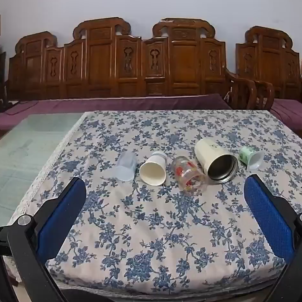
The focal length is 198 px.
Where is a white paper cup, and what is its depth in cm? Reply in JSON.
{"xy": [152, 170], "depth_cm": 51.0}
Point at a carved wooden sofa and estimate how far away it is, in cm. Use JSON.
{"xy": [114, 71], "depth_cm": 159.7}
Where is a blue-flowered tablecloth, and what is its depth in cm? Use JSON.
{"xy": [165, 230], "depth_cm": 37.7}
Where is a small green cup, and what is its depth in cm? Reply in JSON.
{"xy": [251, 158], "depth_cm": 56.6}
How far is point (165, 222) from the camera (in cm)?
39.8
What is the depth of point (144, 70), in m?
1.59
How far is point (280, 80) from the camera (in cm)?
159.9
